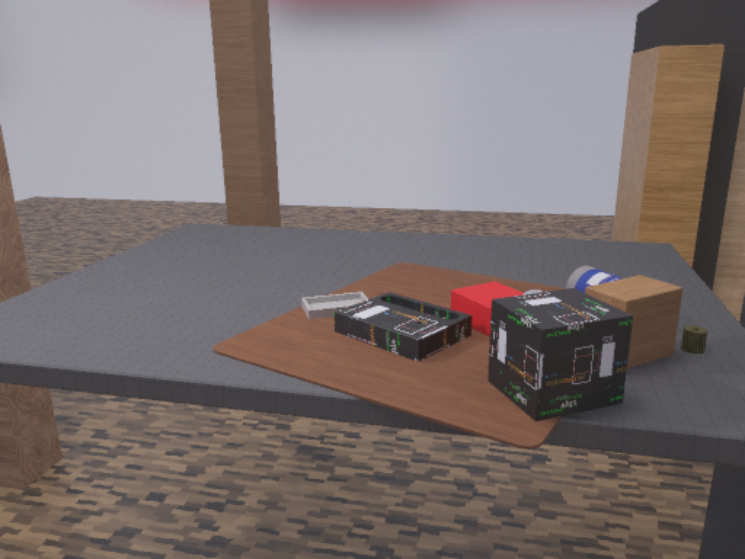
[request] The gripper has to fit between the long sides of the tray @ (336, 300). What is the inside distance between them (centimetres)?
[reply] 4.1
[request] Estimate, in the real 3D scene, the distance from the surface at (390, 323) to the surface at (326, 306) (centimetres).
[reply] 14.0
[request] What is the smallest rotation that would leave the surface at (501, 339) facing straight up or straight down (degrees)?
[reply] 90
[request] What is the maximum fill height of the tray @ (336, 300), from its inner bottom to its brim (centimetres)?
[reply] 0.8
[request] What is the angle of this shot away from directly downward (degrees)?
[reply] 73
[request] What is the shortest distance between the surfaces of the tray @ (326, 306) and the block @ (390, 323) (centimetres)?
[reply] 1.1
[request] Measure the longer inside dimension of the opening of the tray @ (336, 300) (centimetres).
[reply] 7.1
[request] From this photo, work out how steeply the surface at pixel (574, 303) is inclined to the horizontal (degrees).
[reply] 0
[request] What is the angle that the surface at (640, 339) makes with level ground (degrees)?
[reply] 90
